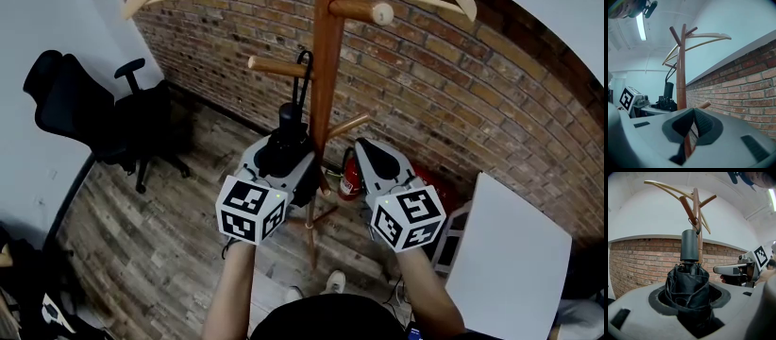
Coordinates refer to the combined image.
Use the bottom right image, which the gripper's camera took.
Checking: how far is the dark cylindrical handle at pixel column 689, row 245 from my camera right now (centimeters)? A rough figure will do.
about 9 cm
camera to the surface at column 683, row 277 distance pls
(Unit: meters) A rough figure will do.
about 0.07 m
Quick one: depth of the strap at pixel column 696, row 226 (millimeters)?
about 139 mm
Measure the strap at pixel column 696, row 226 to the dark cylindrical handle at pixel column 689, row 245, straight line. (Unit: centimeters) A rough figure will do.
about 9 cm
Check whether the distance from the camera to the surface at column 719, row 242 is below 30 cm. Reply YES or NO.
NO
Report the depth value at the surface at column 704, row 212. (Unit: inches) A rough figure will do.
about 21 in
